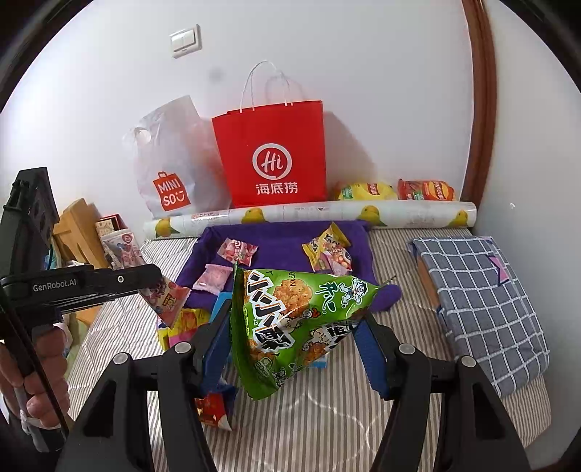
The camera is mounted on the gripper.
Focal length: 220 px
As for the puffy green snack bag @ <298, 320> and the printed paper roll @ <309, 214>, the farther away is the printed paper roll.
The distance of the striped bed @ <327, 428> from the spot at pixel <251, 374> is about twenty centimetres.
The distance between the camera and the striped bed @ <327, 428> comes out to twenty centimetres.
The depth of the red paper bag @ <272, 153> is forty-three centimetres.
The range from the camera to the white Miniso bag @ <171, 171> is forty-three centimetres.
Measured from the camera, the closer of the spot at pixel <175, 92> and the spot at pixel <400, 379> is the spot at pixel <400, 379>.
